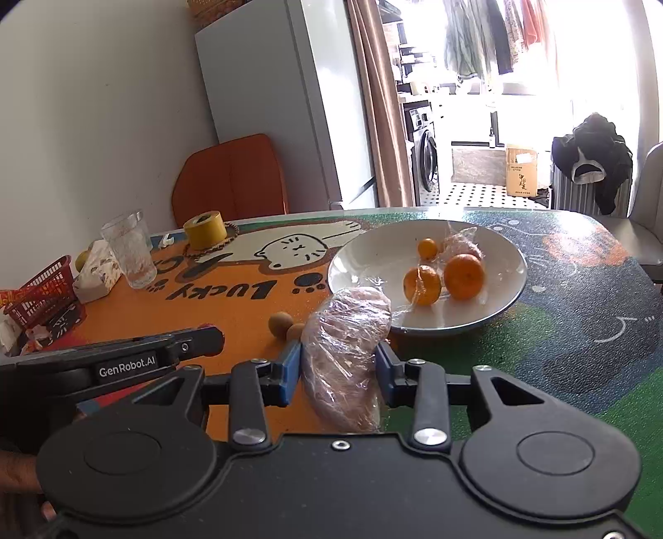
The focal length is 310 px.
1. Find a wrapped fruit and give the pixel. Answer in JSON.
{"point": [346, 348]}
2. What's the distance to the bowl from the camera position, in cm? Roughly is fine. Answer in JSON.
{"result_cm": 37}
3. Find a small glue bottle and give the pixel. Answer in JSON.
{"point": null}
